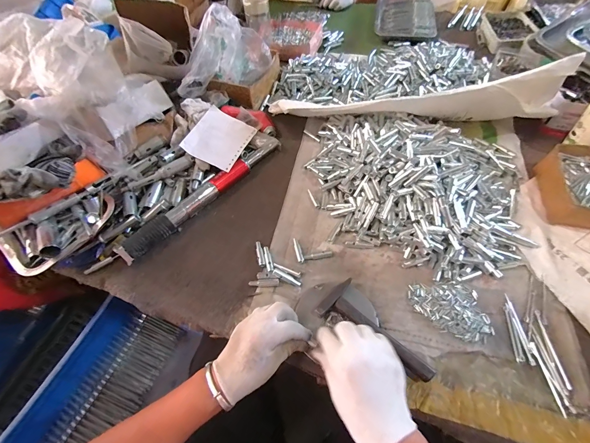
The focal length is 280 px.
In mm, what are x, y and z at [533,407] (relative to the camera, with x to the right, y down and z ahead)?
(314, 245, 367)

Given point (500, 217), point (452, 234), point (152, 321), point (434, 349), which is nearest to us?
point (434, 349)

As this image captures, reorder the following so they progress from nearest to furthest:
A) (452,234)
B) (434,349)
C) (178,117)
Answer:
1. (434,349)
2. (452,234)
3. (178,117)

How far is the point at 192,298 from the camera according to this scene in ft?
1.54

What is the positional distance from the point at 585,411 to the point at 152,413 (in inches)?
21.93

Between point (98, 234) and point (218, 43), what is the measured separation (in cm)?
46.5

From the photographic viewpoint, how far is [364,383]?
30.6 centimetres

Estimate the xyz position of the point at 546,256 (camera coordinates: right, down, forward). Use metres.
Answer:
(0.439, 0.061, 0.485)

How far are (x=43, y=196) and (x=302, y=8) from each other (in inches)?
41.84

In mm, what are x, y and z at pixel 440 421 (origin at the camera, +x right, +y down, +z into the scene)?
(189, 260, 362)

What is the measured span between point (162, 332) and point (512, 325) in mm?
753

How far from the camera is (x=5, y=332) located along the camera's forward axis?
67.6 centimetres

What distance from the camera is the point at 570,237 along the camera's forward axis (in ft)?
1.68

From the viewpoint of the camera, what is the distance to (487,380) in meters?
0.39

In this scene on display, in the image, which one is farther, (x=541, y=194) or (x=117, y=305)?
(x=117, y=305)

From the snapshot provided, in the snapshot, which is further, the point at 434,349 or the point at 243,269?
the point at 243,269

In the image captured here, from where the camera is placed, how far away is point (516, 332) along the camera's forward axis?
1.379 ft

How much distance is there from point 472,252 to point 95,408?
0.85 m

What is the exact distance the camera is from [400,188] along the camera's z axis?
1.670 ft

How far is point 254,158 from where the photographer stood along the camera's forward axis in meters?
0.63

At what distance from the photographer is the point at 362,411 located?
0.993ft

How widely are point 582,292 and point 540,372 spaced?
165mm
